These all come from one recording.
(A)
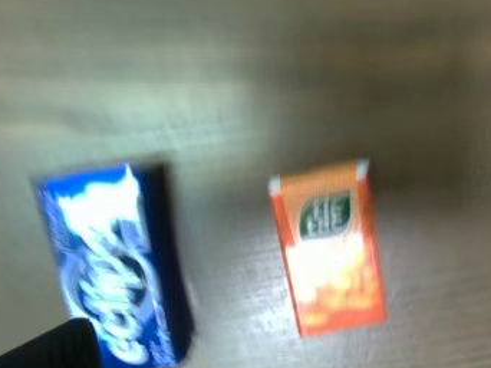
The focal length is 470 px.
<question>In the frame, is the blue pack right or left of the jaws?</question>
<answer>Left</answer>
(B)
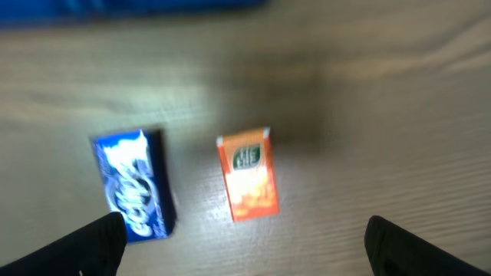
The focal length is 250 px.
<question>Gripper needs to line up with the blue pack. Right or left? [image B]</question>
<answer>Left</answer>
